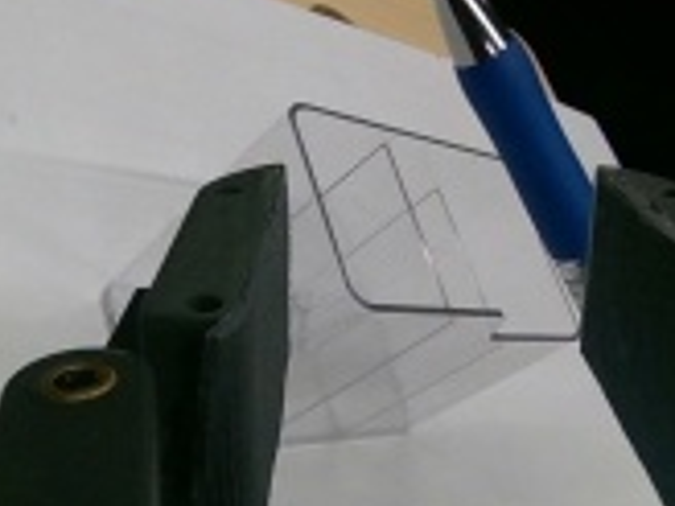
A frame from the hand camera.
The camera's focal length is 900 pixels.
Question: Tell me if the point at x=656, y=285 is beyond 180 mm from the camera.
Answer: No.

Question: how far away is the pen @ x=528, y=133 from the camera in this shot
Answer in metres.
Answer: I'd estimate 0.142 m.

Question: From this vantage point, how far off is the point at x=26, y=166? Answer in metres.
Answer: Somewhere near 0.303 m.

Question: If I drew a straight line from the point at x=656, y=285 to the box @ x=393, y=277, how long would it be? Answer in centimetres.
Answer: I get 17.3 cm.

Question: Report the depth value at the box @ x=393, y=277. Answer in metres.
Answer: Approximately 0.264 m.

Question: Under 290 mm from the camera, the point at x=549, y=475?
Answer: No.

